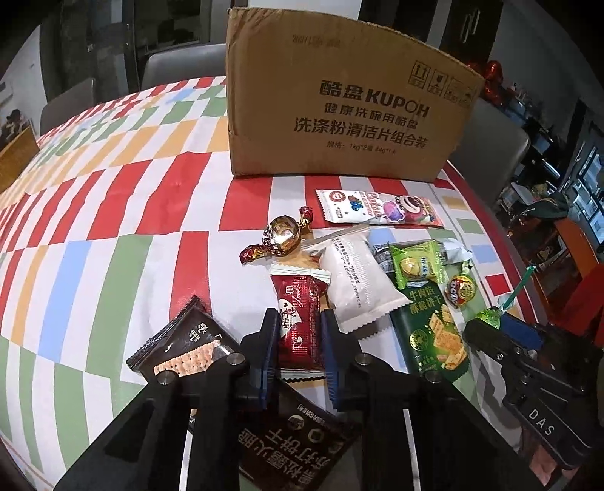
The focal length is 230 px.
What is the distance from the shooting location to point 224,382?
63 millimetres

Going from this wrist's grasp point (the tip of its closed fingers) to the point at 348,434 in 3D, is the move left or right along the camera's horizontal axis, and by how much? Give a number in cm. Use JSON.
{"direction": "right", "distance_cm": 2.4}

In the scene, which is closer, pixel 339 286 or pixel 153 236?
pixel 339 286

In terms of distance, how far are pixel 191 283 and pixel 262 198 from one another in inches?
3.60

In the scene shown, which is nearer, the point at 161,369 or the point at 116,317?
the point at 161,369

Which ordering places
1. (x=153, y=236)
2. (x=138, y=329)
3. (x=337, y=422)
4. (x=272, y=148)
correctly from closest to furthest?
(x=337, y=422) < (x=138, y=329) < (x=153, y=236) < (x=272, y=148)

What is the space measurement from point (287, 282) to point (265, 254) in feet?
0.117

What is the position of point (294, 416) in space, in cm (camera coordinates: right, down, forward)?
(-0.2, 7.3, 8.8)

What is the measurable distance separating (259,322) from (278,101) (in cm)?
15.3

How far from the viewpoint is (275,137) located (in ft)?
0.559

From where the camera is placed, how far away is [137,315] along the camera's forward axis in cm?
12.0

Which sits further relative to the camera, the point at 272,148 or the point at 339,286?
the point at 272,148

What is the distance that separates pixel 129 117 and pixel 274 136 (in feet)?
1.240

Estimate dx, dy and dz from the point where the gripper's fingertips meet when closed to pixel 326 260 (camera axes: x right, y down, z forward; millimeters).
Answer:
(16, -33, 2)

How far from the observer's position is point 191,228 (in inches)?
6.42

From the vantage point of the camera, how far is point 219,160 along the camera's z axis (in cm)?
21.5

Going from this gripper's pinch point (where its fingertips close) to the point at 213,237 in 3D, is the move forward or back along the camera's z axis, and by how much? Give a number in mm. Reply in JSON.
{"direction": "forward", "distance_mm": 30}

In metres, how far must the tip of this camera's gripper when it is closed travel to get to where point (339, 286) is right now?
0.030

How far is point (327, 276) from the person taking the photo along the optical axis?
5.09 inches

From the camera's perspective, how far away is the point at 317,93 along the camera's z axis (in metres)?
0.140

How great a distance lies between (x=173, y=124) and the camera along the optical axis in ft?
0.880

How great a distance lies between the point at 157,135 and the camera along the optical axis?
0.814 ft

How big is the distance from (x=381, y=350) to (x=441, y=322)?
0.153 ft

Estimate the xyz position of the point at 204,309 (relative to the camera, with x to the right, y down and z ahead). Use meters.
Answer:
(-0.055, 0.030, 0.125)

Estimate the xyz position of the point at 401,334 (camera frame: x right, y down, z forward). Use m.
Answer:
(0.063, 0.048, 0.128)

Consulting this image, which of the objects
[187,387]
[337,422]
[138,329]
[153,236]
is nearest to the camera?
[187,387]

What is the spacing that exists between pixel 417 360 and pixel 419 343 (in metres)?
0.010
